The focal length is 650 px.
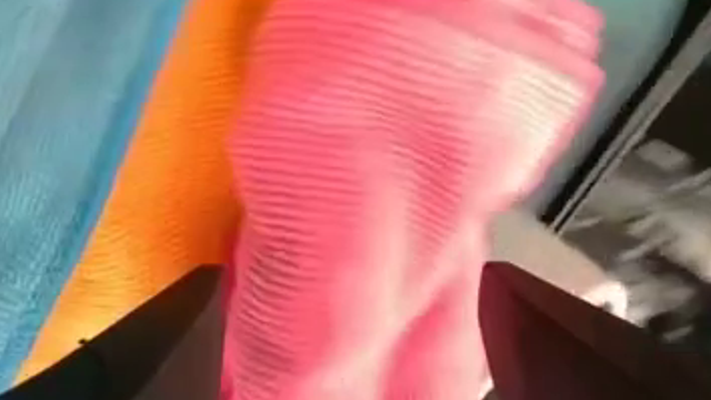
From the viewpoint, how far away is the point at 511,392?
0.097 m

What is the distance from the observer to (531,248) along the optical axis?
0.232m

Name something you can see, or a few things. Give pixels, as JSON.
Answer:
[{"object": "pink towel", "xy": [386, 195]}]

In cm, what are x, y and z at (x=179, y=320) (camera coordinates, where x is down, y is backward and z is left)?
(1.5, -7.9, 2.2)

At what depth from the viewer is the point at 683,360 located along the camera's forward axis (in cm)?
7.5

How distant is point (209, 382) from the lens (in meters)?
0.092

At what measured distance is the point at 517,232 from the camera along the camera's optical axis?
237 mm

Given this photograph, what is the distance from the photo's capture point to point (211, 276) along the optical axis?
0.318ft

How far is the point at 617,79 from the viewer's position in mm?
290

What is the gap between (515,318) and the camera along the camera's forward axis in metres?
0.094
